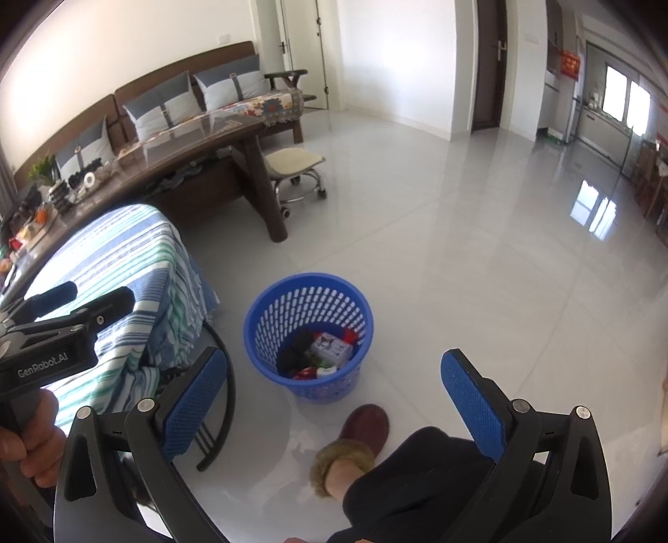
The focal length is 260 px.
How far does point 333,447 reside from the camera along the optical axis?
1.472 ft

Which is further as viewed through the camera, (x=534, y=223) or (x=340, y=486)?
(x=534, y=223)

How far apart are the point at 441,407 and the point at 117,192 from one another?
3.542ft

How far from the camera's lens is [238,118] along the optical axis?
2.573 feet

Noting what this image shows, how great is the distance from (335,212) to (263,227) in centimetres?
32.3

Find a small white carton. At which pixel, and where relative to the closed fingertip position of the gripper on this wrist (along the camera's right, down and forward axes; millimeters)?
(332, 349), offset (2, 135, 460)

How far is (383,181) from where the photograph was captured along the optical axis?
1.287 metres

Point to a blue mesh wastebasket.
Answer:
(308, 334)

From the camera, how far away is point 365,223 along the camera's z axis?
106.0 cm

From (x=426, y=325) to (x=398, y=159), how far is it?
46.09 inches

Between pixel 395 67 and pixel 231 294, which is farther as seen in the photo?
pixel 395 67

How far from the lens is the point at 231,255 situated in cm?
98.9

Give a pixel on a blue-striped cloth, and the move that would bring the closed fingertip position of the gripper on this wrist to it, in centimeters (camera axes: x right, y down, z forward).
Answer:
[121, 267], offset (-35.5, -5.0, 20.0)

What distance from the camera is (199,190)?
0.968 metres

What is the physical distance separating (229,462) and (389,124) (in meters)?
2.565

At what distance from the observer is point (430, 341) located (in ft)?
2.274

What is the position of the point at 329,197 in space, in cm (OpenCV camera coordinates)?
(-1.0, -38.3, 121.3)

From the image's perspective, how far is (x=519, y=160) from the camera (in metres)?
1.549

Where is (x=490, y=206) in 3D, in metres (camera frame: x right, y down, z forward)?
(0.825, -0.362, 1.115)
